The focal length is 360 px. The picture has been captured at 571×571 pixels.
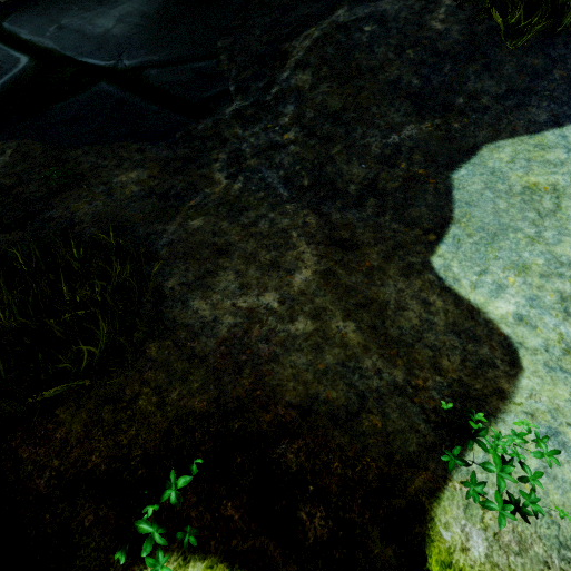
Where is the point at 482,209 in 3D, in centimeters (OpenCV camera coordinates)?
(174, -68, 326)

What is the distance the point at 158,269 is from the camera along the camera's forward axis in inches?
119

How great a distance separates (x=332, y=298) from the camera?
2794mm

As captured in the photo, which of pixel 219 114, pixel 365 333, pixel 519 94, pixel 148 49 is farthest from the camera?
pixel 148 49

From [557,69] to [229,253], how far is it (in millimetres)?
3989

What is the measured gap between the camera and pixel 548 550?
6.02ft

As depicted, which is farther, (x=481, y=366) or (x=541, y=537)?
(x=481, y=366)

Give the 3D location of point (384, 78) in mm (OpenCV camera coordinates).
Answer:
(1107, -2350, 4024)

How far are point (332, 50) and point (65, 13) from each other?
204 inches

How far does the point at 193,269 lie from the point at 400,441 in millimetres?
1988

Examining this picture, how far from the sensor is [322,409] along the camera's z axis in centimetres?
225

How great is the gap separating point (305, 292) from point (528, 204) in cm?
215

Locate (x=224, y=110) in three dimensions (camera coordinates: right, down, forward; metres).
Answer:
(-0.80, -2.25, 4.46)

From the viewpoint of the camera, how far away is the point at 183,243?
126 inches

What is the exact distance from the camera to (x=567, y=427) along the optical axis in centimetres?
224

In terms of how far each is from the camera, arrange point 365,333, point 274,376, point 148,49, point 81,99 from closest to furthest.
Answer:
point 274,376 → point 365,333 → point 81,99 → point 148,49

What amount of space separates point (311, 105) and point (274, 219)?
1.70 meters

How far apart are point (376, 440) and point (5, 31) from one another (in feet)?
27.3

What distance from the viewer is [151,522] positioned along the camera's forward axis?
71.5 inches

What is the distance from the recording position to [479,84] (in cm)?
390

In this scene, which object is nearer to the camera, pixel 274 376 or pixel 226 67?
pixel 274 376

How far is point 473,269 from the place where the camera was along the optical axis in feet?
9.53

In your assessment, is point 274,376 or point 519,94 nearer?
point 274,376
